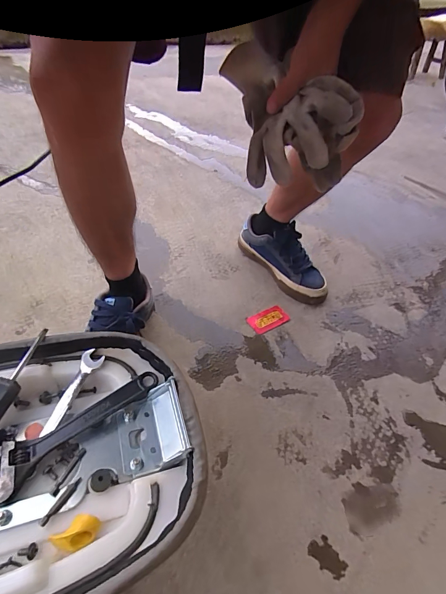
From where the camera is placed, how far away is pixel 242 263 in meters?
0.881

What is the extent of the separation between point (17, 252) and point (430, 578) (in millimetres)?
991

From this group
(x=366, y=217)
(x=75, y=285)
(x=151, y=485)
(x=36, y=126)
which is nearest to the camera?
(x=151, y=485)

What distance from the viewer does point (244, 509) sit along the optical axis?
49.7 cm

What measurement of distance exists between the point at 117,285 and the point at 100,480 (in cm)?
36.9

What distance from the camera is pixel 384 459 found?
568mm

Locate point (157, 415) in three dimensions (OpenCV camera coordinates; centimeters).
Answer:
(-7.5, 13.6, 39.7)

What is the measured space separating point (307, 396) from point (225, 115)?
4.567 ft

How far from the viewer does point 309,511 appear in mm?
508

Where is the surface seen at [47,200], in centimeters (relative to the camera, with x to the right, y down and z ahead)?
(-50.9, -28.0, 100.3)

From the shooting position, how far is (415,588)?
45.3cm

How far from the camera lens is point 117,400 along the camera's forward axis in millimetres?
395

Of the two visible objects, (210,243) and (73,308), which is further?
(210,243)

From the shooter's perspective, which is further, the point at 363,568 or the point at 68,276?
the point at 68,276

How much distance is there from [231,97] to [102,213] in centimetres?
135.7

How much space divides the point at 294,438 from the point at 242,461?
0.319 feet

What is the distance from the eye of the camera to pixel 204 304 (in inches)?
30.30

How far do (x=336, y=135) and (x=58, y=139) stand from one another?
1.094 ft

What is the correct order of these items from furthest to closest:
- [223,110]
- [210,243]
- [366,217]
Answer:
[223,110], [366,217], [210,243]

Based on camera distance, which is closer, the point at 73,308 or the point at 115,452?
the point at 115,452

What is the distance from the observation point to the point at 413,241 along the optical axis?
3.364ft

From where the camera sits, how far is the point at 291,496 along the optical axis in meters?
0.519

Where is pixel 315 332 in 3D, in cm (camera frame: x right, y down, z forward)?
(20.0, 7.6, 74.4)
